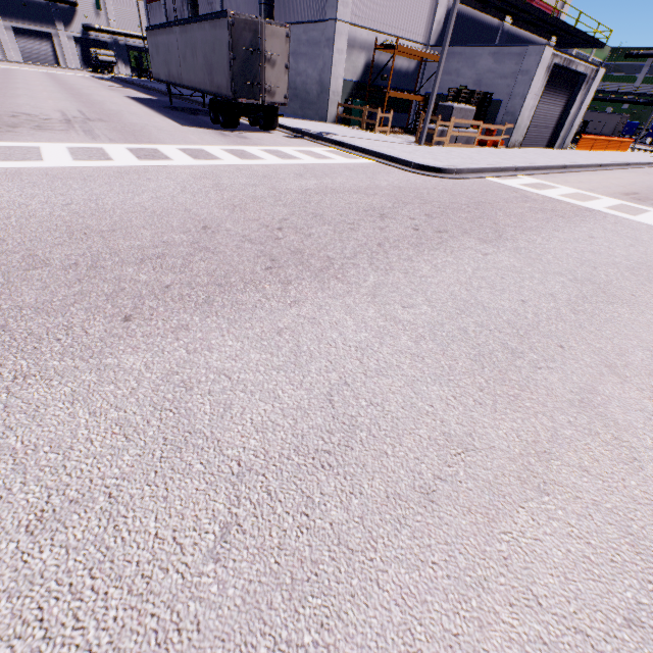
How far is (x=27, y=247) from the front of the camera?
4.09 metres

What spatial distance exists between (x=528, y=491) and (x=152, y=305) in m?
3.61

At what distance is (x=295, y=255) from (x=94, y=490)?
3603 mm

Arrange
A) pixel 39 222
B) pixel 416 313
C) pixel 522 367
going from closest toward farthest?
pixel 522 367 → pixel 416 313 → pixel 39 222

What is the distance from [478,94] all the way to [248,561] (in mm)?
26428

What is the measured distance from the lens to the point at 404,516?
1942 mm

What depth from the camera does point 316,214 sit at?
6.40 metres

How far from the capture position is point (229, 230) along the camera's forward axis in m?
5.27

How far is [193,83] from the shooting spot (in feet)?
56.3

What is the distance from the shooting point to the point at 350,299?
3918 mm

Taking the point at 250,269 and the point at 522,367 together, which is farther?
the point at 250,269

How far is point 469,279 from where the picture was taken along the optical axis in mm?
4758

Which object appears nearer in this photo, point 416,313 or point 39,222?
point 416,313

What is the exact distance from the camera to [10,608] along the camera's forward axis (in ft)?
4.73

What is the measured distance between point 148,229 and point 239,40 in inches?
495

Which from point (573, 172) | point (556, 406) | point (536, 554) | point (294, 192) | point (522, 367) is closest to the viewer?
point (536, 554)

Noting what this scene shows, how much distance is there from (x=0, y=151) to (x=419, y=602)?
37.7 ft

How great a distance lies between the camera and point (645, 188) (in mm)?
14555

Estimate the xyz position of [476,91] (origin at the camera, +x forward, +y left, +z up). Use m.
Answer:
(18.94, -8.73, 13.64)

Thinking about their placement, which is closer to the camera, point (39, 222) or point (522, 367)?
point (522, 367)

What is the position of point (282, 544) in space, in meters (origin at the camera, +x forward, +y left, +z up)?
(1.76, 0.24, -1.17)

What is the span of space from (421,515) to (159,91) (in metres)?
41.9

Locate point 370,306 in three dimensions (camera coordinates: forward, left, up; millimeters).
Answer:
(3836, -521, 234)
